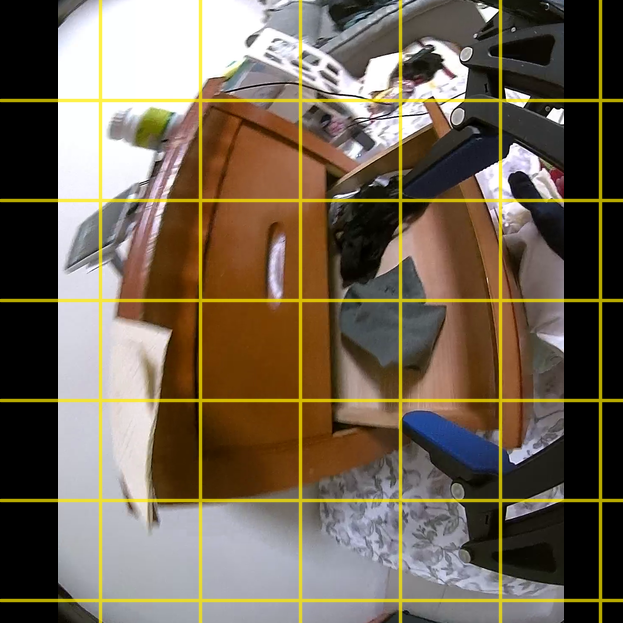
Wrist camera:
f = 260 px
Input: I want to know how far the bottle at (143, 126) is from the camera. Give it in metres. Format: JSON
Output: {"result_m": 0.205}
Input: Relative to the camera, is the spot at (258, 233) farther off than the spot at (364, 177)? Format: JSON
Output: {"result": false}
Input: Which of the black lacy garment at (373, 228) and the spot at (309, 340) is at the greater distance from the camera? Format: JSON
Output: {"result": "black lacy garment at (373, 228)"}
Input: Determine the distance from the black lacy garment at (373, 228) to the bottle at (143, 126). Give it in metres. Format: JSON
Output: {"result_m": 0.351}
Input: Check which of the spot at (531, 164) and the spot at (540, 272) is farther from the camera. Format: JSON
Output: {"result": "spot at (531, 164)"}
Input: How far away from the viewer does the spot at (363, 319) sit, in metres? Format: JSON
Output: {"result_m": 0.332}
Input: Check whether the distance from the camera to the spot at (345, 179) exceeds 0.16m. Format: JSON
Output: {"result": true}
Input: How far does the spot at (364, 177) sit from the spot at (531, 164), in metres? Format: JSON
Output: {"result_m": 0.342}
